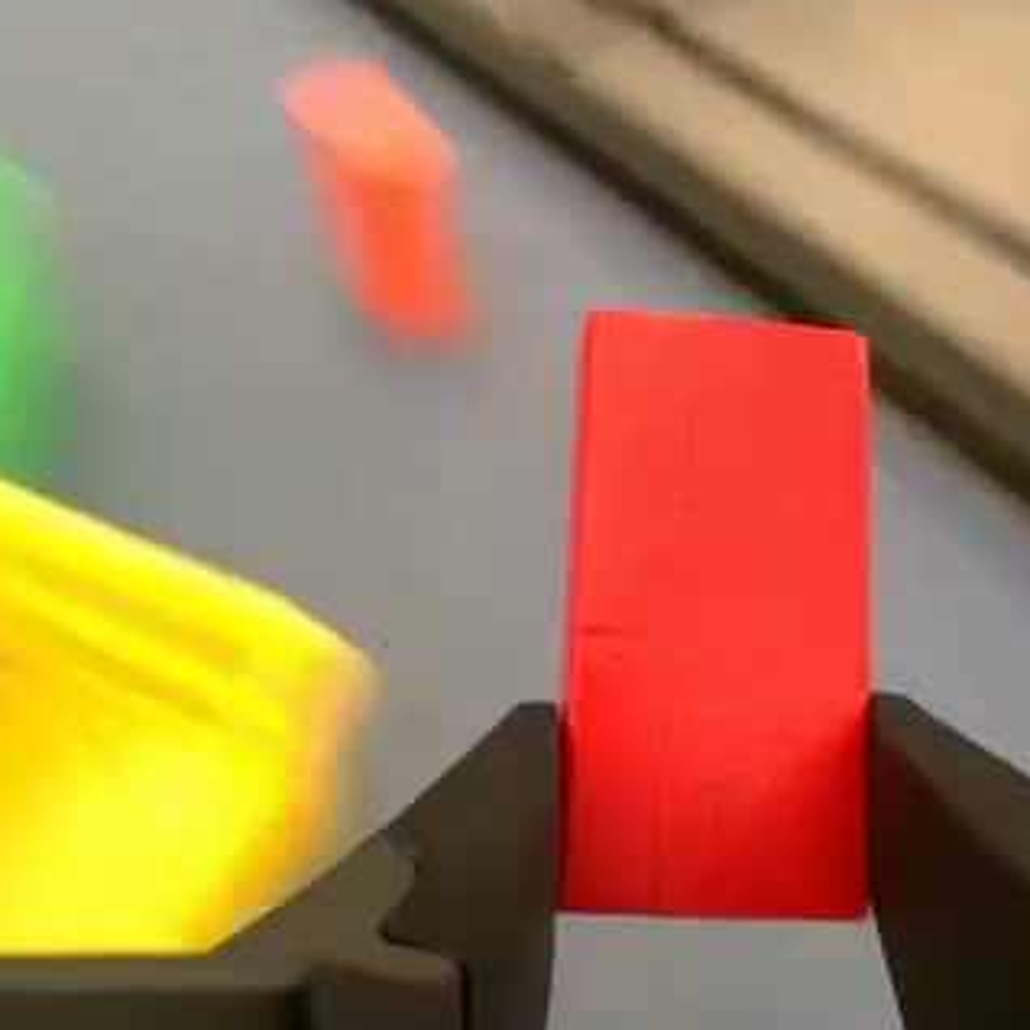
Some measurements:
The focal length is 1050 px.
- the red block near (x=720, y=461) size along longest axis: 0.059 metres.
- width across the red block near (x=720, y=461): 0.029 metres.
